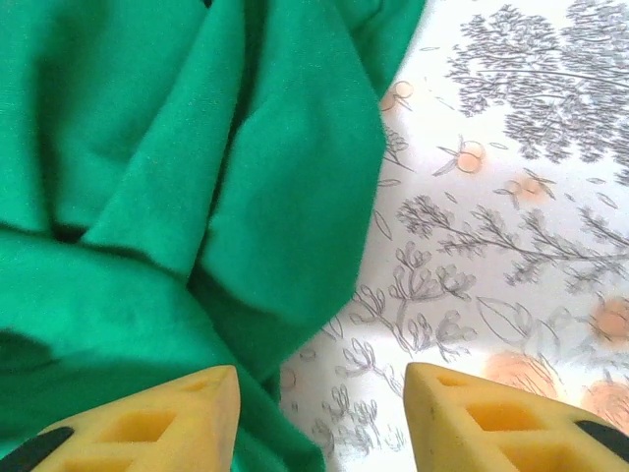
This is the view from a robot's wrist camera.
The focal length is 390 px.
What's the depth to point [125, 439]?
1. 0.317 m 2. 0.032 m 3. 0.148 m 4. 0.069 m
4
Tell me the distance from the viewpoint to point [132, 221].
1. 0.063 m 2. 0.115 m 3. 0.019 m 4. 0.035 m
2
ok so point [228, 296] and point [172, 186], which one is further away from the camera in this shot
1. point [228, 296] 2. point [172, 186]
1
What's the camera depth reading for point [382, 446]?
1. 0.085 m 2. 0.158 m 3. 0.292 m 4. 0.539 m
2
